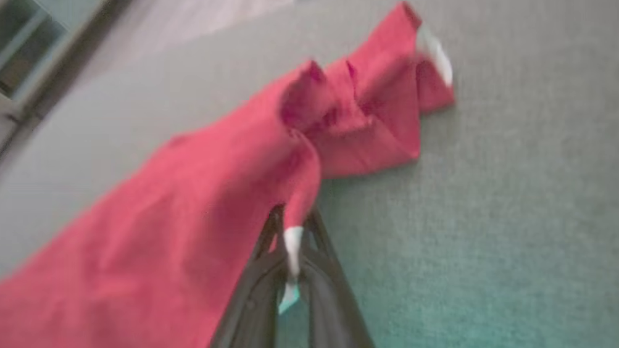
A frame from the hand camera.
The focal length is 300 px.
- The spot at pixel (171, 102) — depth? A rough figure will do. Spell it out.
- twenty-nine centimetres
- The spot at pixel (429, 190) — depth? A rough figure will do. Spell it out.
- fourteen centimetres
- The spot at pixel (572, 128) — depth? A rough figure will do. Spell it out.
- thirteen centimetres
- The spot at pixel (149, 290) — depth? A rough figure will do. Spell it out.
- fourteen centimetres
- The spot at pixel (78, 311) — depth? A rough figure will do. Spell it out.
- thirteen centimetres
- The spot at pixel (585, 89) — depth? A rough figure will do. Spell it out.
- fourteen centimetres
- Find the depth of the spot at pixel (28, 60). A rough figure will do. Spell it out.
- one hundred sixty centimetres
